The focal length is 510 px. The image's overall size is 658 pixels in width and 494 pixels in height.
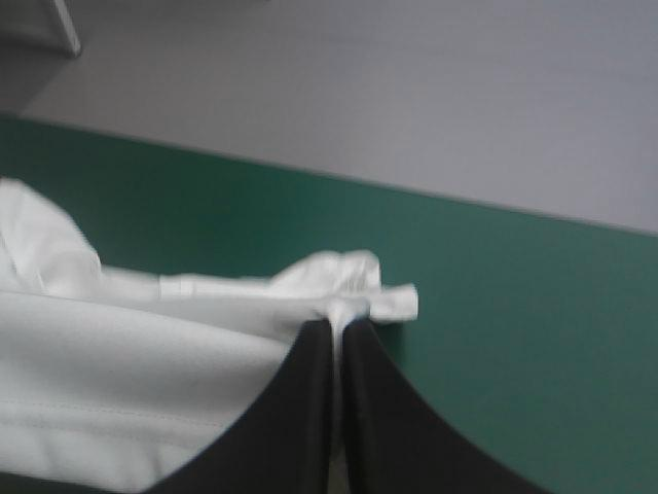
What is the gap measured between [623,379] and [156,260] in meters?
0.51

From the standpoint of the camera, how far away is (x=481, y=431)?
1.567 ft

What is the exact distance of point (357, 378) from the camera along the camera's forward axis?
91 mm

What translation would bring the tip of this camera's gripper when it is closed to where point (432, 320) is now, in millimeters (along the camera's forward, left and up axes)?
(425, -111, -73)

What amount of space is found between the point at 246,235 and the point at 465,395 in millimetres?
300

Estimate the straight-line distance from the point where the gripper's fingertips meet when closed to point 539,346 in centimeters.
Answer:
47.6

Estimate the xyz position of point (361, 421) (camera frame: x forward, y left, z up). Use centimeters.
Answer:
(7.9, -0.5, -3.1)

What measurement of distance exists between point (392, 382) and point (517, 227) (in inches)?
23.04

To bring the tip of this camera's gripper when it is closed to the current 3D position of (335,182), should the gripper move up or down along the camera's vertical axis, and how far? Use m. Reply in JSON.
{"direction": "up", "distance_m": 0.085}

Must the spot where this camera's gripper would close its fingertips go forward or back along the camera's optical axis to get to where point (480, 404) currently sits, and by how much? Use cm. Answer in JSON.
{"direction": "forward", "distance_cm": 37.1}

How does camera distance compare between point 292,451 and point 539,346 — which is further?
point 539,346

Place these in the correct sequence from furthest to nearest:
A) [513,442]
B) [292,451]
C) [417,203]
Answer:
[417,203]
[513,442]
[292,451]

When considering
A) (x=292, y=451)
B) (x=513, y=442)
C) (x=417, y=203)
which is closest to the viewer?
(x=292, y=451)

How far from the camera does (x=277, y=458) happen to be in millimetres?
67

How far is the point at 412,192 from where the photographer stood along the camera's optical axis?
2.168 feet

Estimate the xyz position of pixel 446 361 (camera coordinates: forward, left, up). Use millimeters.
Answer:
(519, -121, -141)

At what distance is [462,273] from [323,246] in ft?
0.54

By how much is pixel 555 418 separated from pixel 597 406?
0.05 metres

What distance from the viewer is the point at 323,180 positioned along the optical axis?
0.67 meters

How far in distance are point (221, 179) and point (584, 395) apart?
1.575 feet

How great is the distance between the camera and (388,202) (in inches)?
25.55

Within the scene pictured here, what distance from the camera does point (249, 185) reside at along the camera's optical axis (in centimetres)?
66.0

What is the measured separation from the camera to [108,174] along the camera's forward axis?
66.4cm

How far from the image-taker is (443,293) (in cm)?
56.8

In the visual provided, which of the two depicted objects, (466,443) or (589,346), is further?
(589,346)

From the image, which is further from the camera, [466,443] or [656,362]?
[656,362]

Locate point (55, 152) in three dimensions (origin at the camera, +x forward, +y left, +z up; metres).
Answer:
(0.684, 0.364, 0.094)
